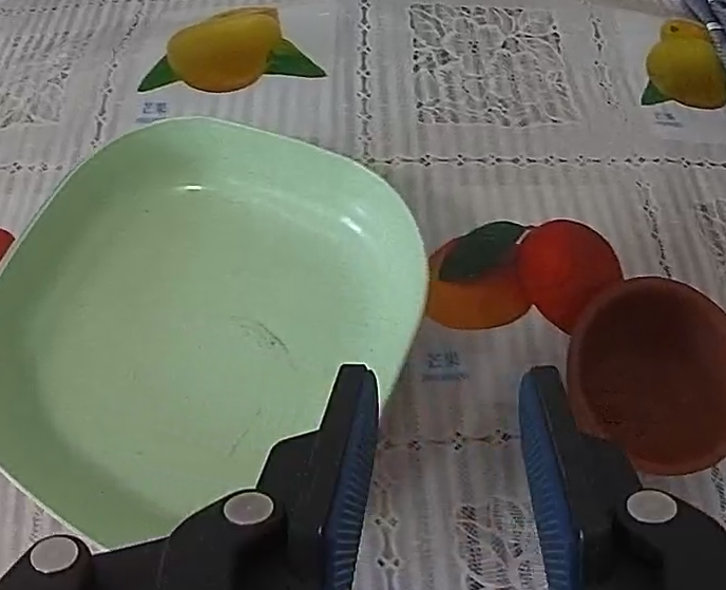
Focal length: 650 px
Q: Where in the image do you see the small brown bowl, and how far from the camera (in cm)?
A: x=657, y=373, 21.7 cm
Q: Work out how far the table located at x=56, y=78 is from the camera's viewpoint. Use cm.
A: 28.9
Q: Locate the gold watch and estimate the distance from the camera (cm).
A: gold watch not visible
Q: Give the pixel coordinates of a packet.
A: no packet visible
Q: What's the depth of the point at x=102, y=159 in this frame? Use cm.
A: 22.6
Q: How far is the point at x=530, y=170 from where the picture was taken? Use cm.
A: 27.1
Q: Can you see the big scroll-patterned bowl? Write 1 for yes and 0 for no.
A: 0
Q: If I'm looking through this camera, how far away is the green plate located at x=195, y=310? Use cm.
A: 22.2
